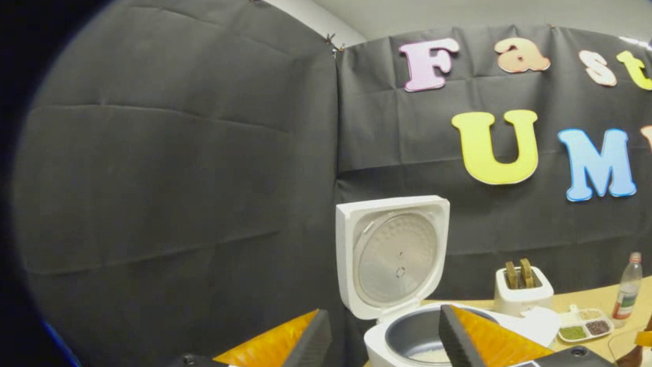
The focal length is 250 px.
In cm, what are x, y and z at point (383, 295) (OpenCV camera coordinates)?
(10.6, 25.2, 43.8)

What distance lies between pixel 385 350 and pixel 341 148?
38.99 inches

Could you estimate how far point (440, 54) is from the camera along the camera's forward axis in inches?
38.83

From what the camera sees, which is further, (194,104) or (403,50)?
(403,50)

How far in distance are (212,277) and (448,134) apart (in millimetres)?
1037

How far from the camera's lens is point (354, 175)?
43.96 inches

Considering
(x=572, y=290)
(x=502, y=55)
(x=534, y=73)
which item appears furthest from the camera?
(x=502, y=55)

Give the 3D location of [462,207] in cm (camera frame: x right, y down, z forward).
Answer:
(51.6, 9.8, 84.1)

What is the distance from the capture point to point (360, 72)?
4.001 feet

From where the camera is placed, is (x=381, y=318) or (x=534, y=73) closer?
(x=381, y=318)

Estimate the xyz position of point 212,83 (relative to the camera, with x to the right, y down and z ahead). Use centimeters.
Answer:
(-39.4, -37.8, 71.5)

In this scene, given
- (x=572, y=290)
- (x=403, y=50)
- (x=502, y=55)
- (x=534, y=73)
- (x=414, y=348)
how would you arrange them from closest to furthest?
(x=414, y=348)
(x=572, y=290)
(x=534, y=73)
(x=502, y=55)
(x=403, y=50)

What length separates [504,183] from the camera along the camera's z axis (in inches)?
29.87

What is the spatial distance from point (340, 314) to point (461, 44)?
160.5cm

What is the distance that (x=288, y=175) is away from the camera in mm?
962

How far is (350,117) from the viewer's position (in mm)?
1192

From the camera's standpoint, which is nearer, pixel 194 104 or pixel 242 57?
pixel 194 104

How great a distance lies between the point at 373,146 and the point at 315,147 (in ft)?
0.842

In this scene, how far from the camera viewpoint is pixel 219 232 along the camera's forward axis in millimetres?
706

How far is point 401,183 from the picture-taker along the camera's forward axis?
3.244ft

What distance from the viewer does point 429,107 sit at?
38.39 inches

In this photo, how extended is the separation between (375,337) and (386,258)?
0.182m

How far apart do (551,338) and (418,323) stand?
299 millimetres
